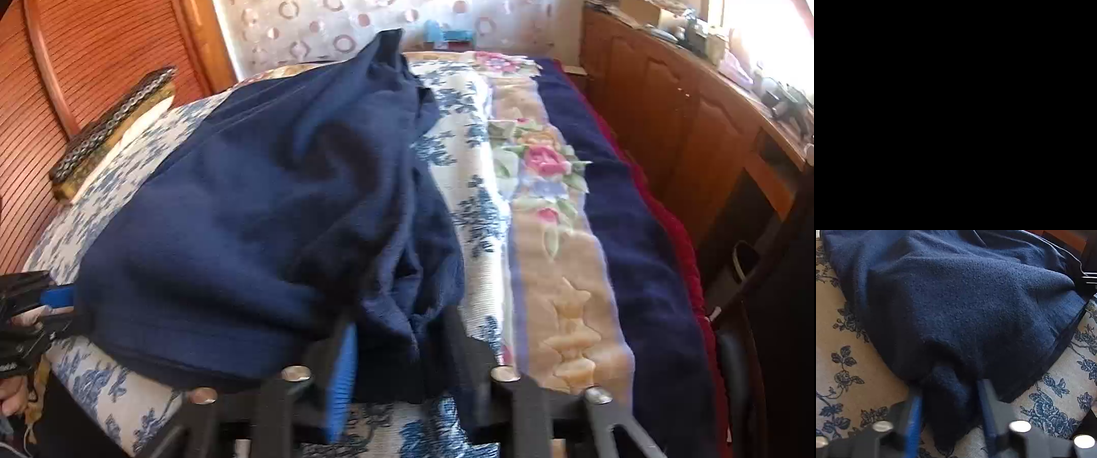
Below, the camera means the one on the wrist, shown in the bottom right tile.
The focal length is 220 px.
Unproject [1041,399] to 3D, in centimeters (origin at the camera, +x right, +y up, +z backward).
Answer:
(5.9, -3.9, -13.9)

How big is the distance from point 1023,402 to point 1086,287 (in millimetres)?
172

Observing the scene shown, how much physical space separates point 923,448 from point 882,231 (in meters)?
0.215

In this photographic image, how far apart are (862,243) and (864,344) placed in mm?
110

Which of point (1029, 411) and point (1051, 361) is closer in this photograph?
point (1029, 411)

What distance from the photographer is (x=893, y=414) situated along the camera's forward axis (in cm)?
8.6

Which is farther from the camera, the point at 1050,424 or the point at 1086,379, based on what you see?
the point at 1086,379

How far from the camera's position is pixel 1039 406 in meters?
0.134

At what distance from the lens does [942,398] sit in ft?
0.344

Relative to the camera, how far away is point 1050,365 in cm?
15.8

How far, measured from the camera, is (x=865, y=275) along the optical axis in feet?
0.510

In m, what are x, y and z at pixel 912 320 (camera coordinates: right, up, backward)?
(-0.025, 0.013, -0.118)

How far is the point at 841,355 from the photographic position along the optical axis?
13.4 centimetres

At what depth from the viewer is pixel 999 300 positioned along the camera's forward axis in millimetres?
137

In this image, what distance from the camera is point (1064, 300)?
0.612ft

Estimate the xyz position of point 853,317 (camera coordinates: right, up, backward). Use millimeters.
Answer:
(-81, 20, -157)

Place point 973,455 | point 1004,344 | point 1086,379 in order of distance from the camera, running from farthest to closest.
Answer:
point 1086,379, point 1004,344, point 973,455

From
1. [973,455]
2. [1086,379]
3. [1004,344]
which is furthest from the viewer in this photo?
[1086,379]

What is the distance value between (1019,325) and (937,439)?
86 millimetres

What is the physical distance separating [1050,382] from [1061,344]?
0.122 ft

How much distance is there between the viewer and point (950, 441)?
0.359 ft

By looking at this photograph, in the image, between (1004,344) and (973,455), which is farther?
(1004,344)

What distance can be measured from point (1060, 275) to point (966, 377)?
160mm
